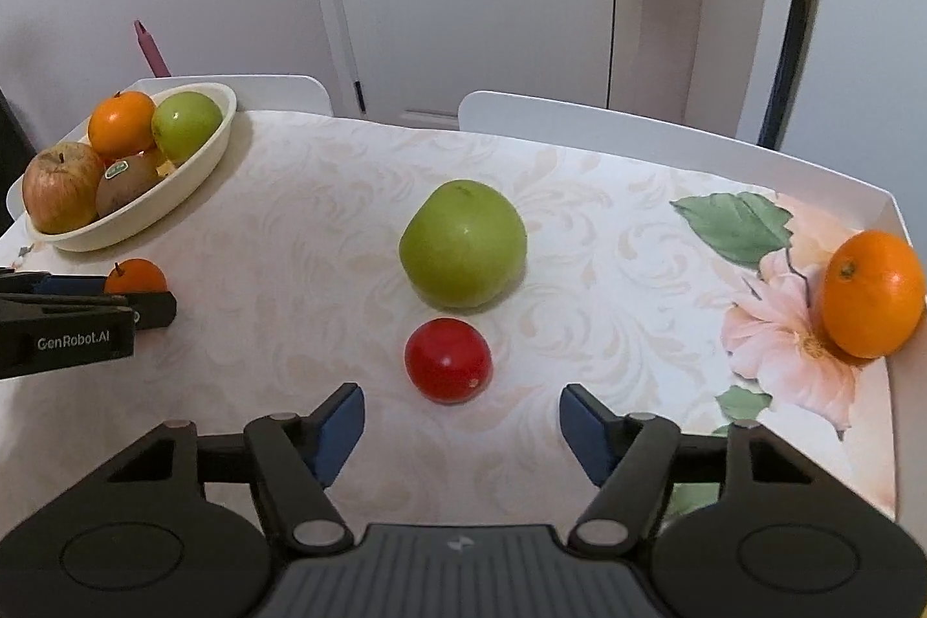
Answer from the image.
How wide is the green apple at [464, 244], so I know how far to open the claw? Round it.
0.05 m or so.
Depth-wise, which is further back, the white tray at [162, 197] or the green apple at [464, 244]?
The white tray is the farther one.
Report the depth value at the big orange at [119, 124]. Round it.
0.28 m.
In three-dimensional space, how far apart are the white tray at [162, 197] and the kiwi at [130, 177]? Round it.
Close to 0.03 m.
